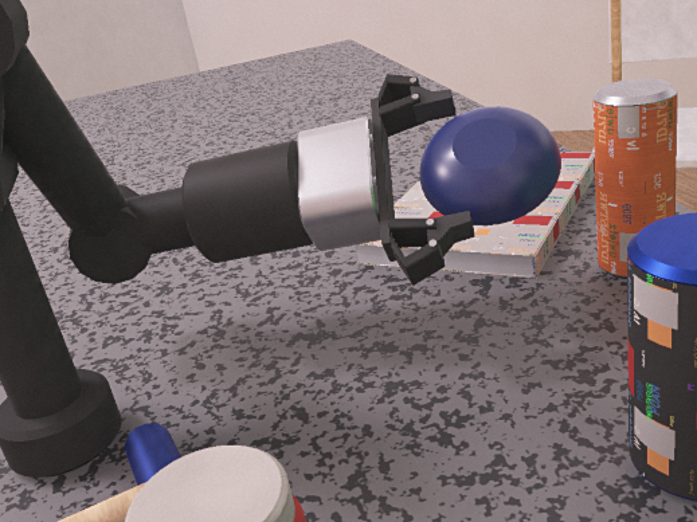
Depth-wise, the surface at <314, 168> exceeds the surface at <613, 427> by 0.067 metres.
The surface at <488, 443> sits 0.409 metres from the camera.
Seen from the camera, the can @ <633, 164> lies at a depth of 0.495 metres.
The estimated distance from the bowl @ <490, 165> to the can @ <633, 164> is 0.112 metres.
